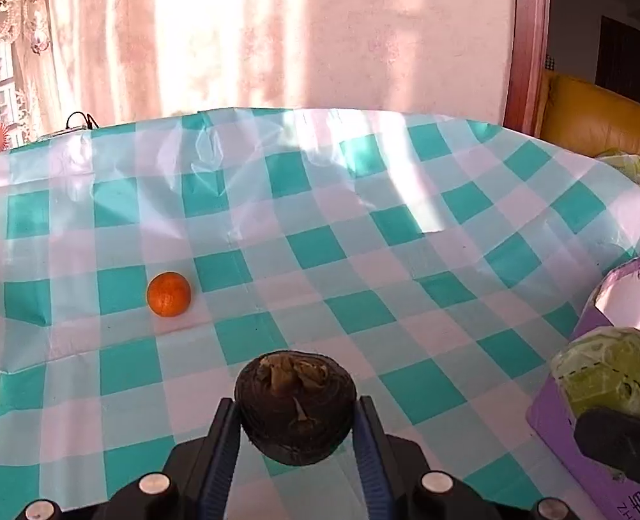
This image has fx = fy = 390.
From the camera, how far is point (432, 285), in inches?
Roughly 16.9 in

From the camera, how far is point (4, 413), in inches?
Roughly 9.3 in

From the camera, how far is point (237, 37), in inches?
Roughly 34.2 in

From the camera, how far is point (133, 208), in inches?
Roughly 16.7 in

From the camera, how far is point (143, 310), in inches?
Roughly 14.5 in

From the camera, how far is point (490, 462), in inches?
Roughly 9.4 in

